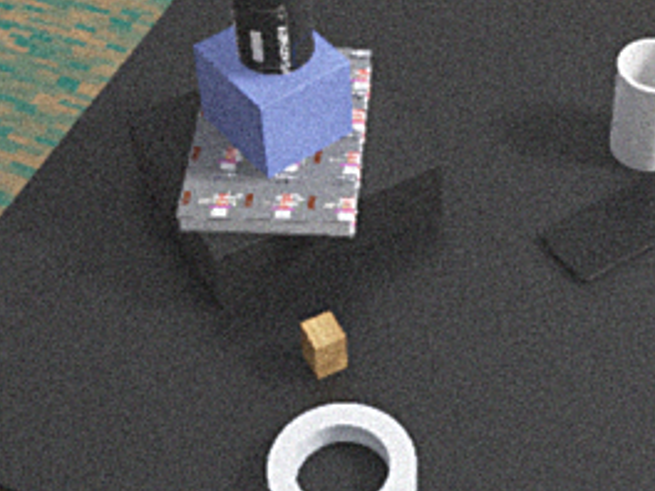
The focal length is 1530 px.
Camera distance of pixel <214, 127>? -> approximately 1.37 m
I'm wondering how far the block at <323, 345> is from the can at <271, 1>. -> approximately 0.28 m
Find the real distance, not the image one, between the phone at <621, 226> and pixel <532, 380>. -> approximately 0.18 m
At what distance from the camera does the block at <323, 345> appear? -> approximately 1.26 m
Please report the distance between the lens and the phone at <621, 226>. -> approximately 1.37 m
Compute the depth of the can at <271, 1> in camera coordinates. -> approximately 1.22 m
Depth of pixel <356, 288> from the viewer? -> approximately 1.35 m
